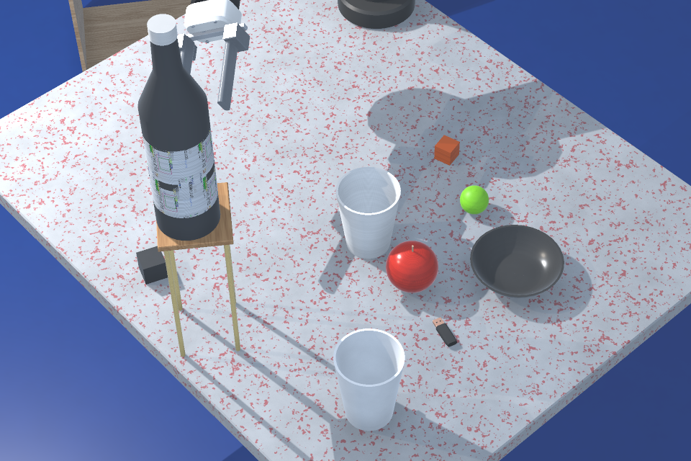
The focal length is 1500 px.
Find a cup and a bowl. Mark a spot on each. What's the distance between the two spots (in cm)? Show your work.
Cup: at (368, 199), depth ≈ 202.9 cm
Bowl: at (517, 261), depth ≈ 201.5 cm
Gap in the image plane ≈ 21.6 cm
Depth gap = 202.9 - 201.5 = 1.4 cm
Distance = √(gap in the image plane² + depth gap²) = √(21.6² + 1.4²) = 21.6 cm
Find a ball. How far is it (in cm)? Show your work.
Position in the image: (474, 199)
Edge pixels: (474, 185), (474, 214)
Size in pixels = 214 - 185 = 29 px
Real size ≈ 3.9 cm
Distance = focal length · real size / size in pixels = 1500 · 3.9 / 29 = 201.7 cm
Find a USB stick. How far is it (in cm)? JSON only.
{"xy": [445, 332], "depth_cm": 193.3}
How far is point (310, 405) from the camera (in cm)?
187.3
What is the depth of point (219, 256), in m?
2.032
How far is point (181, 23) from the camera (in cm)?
234.2
